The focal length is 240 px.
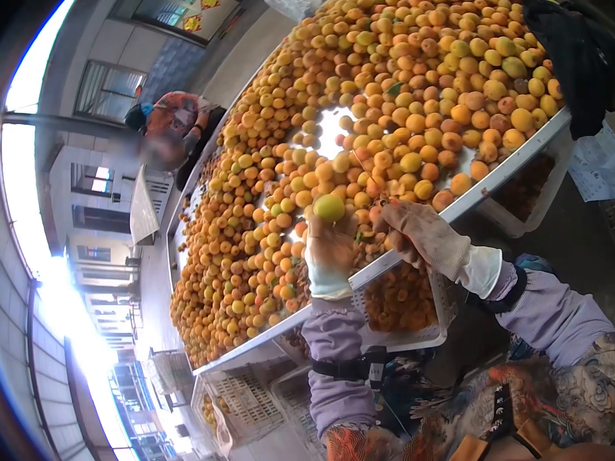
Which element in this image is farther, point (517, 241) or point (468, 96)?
point (517, 241)

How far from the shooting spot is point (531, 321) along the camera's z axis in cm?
17.1

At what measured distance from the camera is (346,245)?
15.08 inches

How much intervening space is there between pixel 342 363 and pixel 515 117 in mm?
503

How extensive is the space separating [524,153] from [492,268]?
8.94 inches

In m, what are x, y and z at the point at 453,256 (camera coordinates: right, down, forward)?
(0.157, 0.028, 0.219)

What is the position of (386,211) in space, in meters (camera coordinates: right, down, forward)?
(0.091, -0.023, 0.265)

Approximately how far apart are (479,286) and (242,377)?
106.1cm

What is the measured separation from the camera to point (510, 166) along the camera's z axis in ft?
0.86

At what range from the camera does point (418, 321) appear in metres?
0.63

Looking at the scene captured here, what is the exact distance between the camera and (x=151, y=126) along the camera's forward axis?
1.04 meters

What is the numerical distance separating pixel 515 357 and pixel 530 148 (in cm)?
38.6

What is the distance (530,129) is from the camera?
23.7 cm

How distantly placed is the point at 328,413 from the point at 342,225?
30.2cm

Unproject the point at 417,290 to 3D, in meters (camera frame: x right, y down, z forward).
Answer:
(0.335, 0.186, 0.654)

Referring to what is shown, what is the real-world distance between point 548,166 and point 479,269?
684mm

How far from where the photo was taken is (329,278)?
34.6 cm

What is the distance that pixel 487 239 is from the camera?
0.59 m

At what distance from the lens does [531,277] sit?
0.18 m
